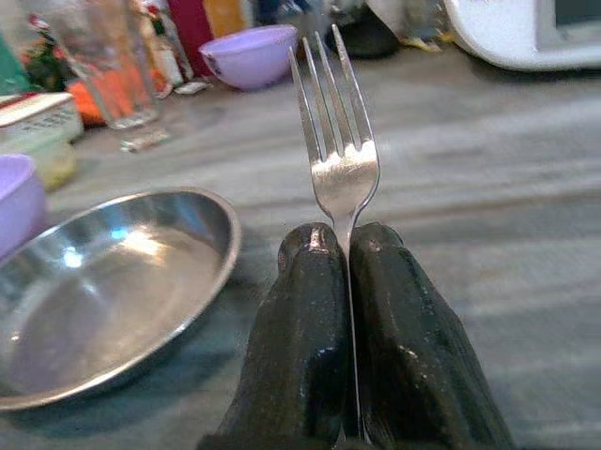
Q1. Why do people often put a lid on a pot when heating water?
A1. A lid keeps heat in, so the water boils sooner.

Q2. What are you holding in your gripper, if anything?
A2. A metal fork

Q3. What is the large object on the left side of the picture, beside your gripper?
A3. It is a shiny, shallow metal bowl.

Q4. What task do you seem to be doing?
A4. Picking up or moving a utensil

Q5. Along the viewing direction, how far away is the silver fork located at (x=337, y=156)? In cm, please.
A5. 12.1

